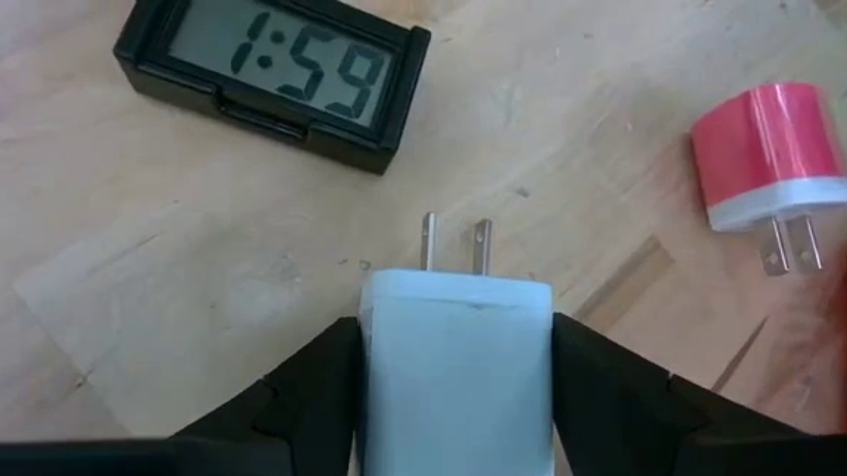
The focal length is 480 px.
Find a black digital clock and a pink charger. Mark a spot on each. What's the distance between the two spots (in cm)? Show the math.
Black digital clock: pixel (274, 74), depth ~ 10.8 cm
Pink charger: pixel (772, 154), depth ~ 12.6 cm
Offset in the image plane ~ 12.7 cm
Depth offset = 12.6 - 10.8 = 1.8 cm
Straight-line distance = sqrt(offset in the image plane**2 + depth offset**2) = sqrt(12.7**2 + 1.8**2) = 12.8 cm
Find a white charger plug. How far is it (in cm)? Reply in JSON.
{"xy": [455, 397], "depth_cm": 9.2}
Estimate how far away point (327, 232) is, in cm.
11.7
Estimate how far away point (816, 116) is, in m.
0.128
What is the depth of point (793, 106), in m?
0.128
